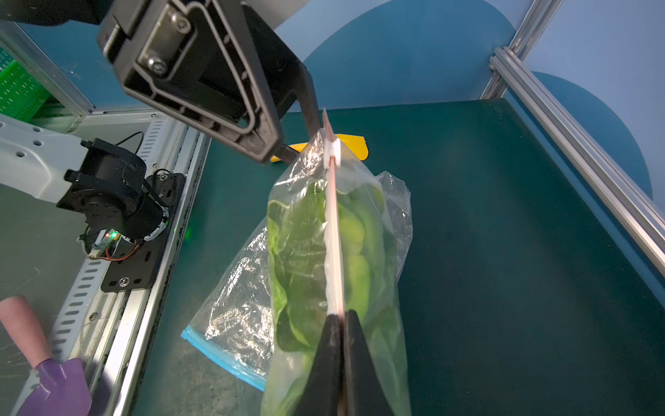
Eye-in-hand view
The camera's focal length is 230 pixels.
> Distance from camera to point (606, 214) minus distance to point (125, 68): what is it?
[A] 54.9 cm
[B] 8.8 cm
[C] 29.8 cm
[D] 16.2 cm
C
> Which object has the greater depth, point (469, 33) or point (205, 401)?
[A] point (469, 33)
[B] point (205, 401)
A
> Less than 70 cm between the lens and point (360, 149)?
[A] No
[B] Yes
B
> How far apart, point to point, are point (384, 75) and point (205, 401)?
[A] 121.8 cm
[B] 65.3 cm
B
> the depth at point (384, 75)?
[A] 30.1 cm
[B] 109.2 cm
[C] 57.4 cm
C
> What's the depth of point (245, 63) in this frame?
[A] 5.7 cm
[B] 1.7 cm
[C] 3.1 cm
[D] 10.4 cm
D
